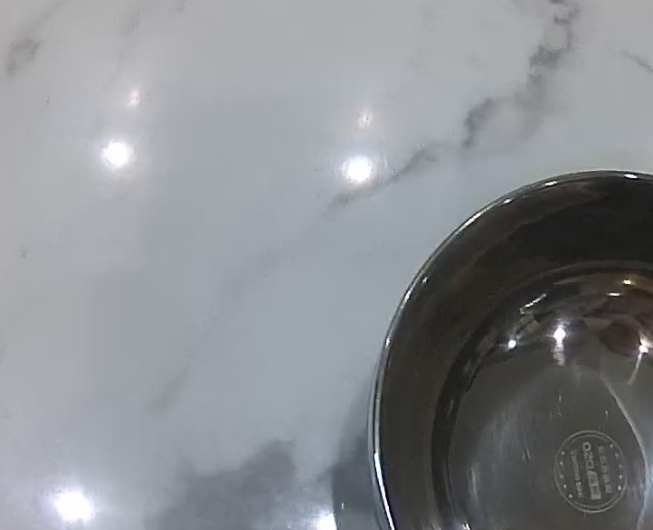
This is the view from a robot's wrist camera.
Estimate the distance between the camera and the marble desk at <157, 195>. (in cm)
21.9

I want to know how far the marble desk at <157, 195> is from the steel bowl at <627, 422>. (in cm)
15.9

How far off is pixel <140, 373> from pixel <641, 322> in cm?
14.1

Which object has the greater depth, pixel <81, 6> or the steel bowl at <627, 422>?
pixel <81, 6>

